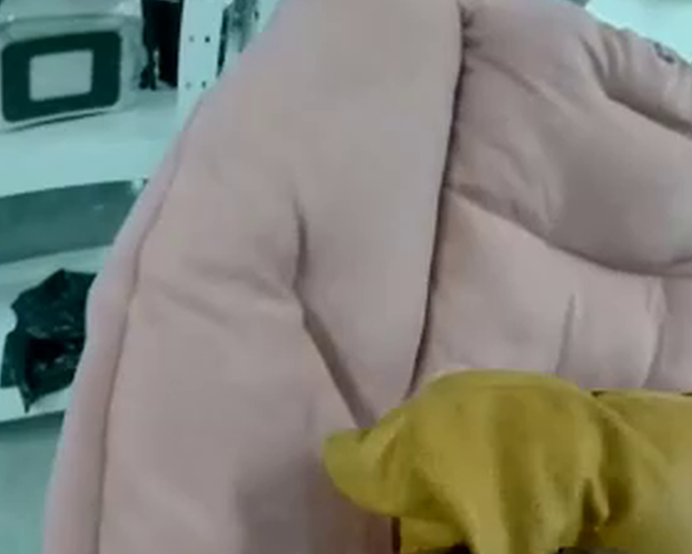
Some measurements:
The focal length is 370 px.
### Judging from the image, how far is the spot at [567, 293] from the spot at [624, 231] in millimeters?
76 millimetres

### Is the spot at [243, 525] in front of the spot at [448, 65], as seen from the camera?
Yes

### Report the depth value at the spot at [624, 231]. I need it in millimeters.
263 millimetres

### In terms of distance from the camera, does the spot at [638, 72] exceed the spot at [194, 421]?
Yes

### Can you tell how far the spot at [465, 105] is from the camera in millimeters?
282 millimetres

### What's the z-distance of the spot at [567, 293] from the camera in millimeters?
277 millimetres

